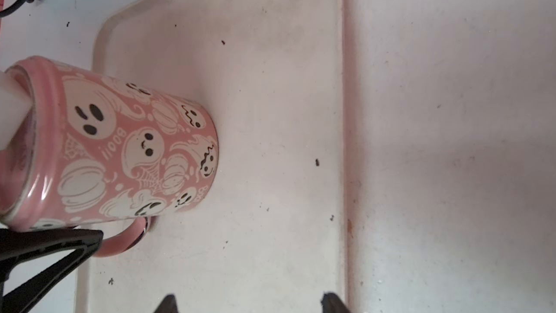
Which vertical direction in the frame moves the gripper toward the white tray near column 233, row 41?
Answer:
Up.
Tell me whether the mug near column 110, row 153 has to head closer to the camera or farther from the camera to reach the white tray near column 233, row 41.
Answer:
Farther.
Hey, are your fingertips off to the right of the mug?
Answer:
Yes.
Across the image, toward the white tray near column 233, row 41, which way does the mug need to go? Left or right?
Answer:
Right.
